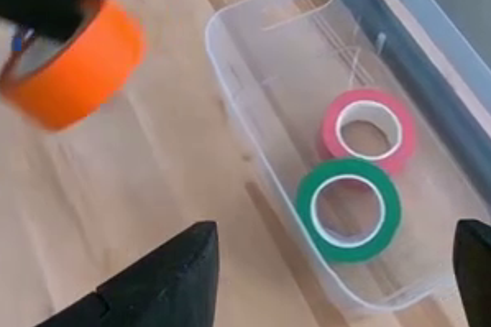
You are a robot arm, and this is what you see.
Which image half, right or left, should the arm drop a lid in so it shares a side with the green roll located at (340,248)?
right
As a diptych made by cutting this image in two, which panel omits the green roll located at (340,248), right or left?
left
To set a sponge in the opposite half of the image from the pink roll located at (367,105), should the robot put it in the right or left half?
left
Would the green roll located at (340,248) have a smaller row number than the pink roll located at (367,105) in an image array where row 0 is the top?
no
